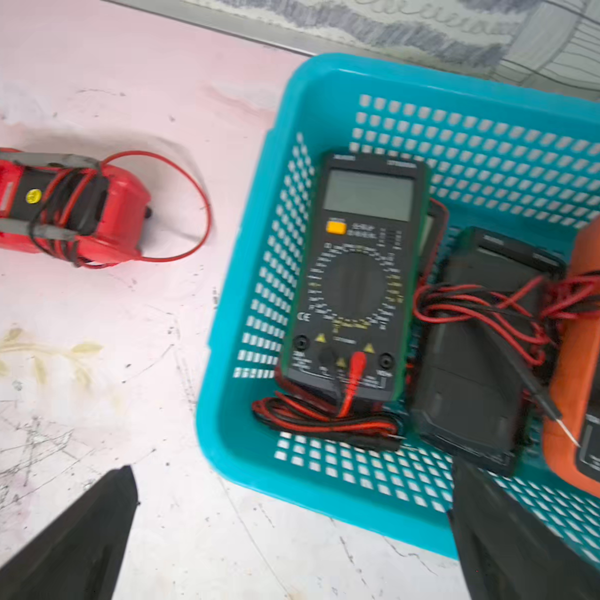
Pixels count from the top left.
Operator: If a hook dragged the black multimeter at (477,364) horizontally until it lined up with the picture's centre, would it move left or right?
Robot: left
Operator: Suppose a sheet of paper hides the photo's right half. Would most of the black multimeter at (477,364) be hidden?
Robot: yes
